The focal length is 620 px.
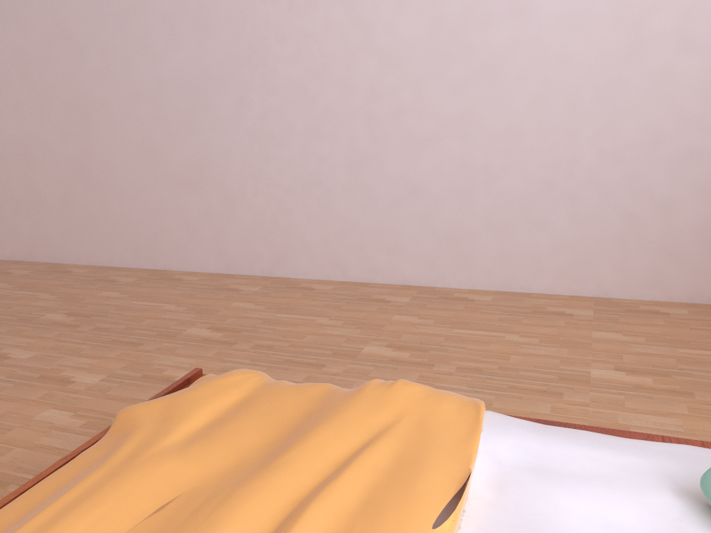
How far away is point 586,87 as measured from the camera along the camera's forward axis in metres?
2.62

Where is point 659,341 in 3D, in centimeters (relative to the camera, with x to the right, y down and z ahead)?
(113, 28, 229)

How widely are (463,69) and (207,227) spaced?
166 centimetres

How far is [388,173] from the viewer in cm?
304

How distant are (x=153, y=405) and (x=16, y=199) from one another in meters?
3.35

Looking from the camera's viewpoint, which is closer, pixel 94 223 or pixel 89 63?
pixel 89 63

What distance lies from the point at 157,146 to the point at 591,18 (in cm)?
233

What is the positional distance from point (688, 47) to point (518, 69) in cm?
66

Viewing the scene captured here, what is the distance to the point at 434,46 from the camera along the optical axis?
281cm

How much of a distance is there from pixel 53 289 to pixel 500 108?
8.35 feet

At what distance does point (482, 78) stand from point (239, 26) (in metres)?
1.27

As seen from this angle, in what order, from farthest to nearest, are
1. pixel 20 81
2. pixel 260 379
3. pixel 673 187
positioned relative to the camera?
1. pixel 20 81
2. pixel 673 187
3. pixel 260 379

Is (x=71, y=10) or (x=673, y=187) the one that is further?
(x=71, y=10)

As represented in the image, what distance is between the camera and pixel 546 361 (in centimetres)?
217

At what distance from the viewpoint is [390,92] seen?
2932mm

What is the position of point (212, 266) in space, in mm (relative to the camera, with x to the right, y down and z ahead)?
(-826, 2, 3564)

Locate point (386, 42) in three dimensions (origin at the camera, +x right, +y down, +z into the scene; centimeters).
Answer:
(14, -105, 288)

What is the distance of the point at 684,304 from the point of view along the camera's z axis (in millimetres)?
2676

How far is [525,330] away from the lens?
247 centimetres

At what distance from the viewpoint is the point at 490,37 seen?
8.89ft

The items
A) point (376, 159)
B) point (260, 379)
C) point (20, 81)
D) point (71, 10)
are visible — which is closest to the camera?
point (260, 379)

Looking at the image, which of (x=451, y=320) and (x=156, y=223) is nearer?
(x=451, y=320)

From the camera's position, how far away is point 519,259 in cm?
291
